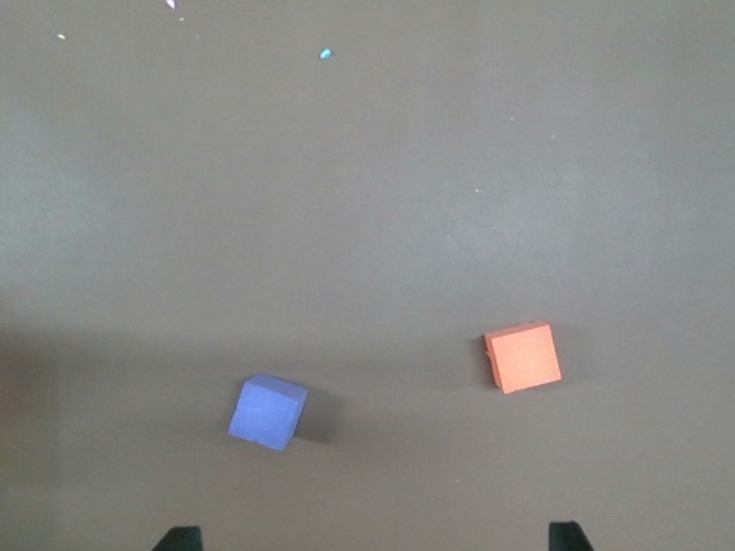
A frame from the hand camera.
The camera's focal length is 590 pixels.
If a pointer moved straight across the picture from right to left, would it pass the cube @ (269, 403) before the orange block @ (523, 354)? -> no
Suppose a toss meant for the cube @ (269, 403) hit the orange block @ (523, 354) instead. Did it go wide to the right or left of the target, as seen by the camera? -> right
